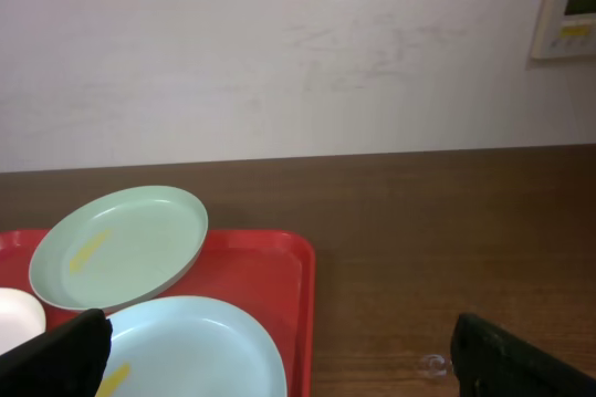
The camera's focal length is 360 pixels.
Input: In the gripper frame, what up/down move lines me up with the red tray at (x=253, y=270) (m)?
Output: 0.152 down
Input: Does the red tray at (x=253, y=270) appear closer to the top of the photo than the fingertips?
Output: yes
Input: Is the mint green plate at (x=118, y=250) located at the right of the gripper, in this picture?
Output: no
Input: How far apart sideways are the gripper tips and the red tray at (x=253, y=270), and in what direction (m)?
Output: 0.028 left
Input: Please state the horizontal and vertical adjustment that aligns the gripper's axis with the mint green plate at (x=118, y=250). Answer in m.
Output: 0.182 left / 0.150 down
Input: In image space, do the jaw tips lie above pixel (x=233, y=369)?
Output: yes
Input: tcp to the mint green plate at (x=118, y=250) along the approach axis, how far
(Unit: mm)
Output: 268
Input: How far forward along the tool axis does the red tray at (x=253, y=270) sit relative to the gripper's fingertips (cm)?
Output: 23.6
